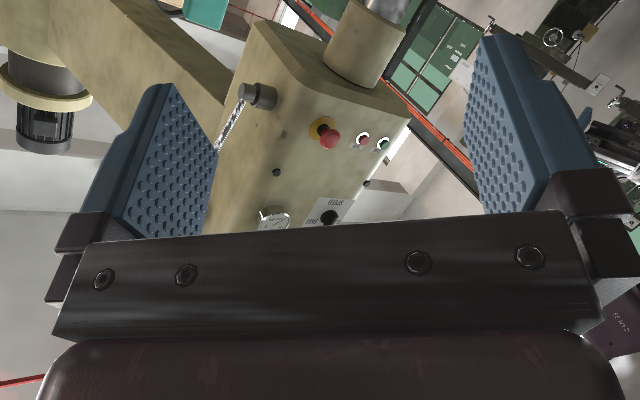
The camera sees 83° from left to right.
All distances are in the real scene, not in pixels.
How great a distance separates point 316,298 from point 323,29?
26.280 feet

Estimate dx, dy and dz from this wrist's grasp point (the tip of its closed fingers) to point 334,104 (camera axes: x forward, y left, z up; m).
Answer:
(0.521, -0.024, 0.137)

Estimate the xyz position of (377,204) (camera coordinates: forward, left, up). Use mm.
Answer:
(5907, -930, -73)

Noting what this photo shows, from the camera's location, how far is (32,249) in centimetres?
321.9

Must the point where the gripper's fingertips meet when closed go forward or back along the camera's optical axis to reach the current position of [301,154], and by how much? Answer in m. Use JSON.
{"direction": "forward", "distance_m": 0.573}

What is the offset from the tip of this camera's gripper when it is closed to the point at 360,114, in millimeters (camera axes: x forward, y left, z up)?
(564, -75, 129)

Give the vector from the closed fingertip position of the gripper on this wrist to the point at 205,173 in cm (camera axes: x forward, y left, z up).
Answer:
(1.0, 4.5, -2.3)

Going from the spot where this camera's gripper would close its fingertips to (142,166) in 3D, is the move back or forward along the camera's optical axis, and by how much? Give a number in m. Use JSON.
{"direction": "back", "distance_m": 0.027}

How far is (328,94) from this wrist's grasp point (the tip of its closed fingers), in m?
0.524

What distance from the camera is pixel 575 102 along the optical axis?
14.462ft

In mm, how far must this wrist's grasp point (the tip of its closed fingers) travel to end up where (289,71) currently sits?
537

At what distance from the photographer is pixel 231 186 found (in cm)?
79.3

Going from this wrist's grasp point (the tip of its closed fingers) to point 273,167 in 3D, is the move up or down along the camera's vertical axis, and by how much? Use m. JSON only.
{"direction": "up", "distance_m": 0.030}

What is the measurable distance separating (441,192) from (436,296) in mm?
6076

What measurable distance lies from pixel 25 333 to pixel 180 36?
2.859 meters

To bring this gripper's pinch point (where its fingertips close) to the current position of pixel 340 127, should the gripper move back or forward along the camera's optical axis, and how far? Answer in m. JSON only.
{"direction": "forward", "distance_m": 0.566}

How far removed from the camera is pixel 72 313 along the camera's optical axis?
0.229ft

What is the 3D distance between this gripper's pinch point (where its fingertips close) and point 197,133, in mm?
48

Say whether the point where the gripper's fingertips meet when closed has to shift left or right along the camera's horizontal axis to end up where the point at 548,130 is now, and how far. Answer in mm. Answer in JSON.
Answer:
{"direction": "right", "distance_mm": 48}

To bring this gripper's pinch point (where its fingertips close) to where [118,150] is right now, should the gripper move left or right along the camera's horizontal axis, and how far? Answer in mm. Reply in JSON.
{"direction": "left", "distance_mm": 59}
